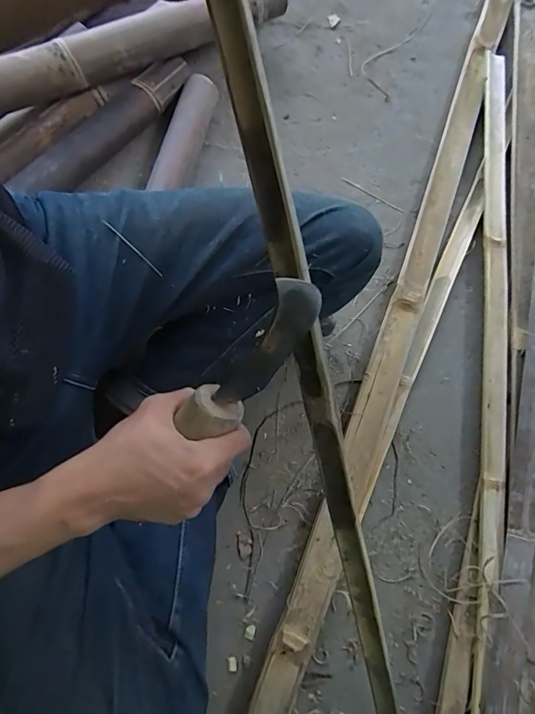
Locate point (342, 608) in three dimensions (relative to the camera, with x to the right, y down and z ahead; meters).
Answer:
(0.109, 0.366, 0.614)

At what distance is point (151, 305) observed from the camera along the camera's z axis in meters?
0.47

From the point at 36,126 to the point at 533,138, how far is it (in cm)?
84.4

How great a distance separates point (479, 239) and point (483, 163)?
150 millimetres

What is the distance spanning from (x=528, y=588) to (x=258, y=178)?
674mm

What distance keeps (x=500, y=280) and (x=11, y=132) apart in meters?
0.82

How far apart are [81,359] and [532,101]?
0.88m

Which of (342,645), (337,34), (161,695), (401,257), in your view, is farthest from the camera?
(337,34)

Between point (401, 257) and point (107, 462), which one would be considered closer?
point (107, 462)

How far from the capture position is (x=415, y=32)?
804 millimetres

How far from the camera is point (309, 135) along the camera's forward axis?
2.518 feet

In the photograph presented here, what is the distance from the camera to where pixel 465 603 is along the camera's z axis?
1.998 feet

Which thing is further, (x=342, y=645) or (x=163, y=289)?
(x=342, y=645)

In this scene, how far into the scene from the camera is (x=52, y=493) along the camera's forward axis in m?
0.31

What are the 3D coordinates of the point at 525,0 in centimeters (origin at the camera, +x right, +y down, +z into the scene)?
(49.4, -68.2, 77.6)

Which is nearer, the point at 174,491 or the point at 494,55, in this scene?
the point at 174,491

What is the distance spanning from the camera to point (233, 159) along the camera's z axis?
0.76 meters

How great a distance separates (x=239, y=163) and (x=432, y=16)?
503 millimetres

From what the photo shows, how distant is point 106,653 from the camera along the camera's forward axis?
41.2 centimetres

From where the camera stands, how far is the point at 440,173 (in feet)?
2.43

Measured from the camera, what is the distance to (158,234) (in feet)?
1.50

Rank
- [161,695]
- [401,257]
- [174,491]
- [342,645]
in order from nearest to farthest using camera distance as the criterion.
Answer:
1. [174,491]
2. [161,695]
3. [342,645]
4. [401,257]

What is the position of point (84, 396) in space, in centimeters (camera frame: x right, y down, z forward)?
(-19.5, 4.2, 45.1)
